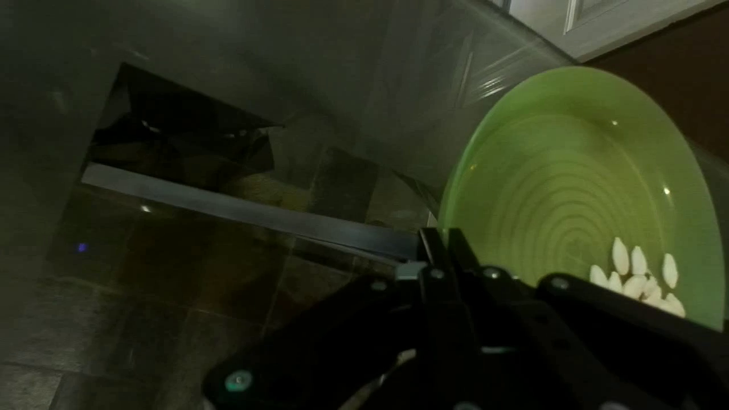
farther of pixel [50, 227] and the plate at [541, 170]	the plate at [541, 170]
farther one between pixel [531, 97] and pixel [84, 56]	pixel [531, 97]
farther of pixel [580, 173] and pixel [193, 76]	pixel [580, 173]
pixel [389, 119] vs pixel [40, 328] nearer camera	pixel [389, 119]
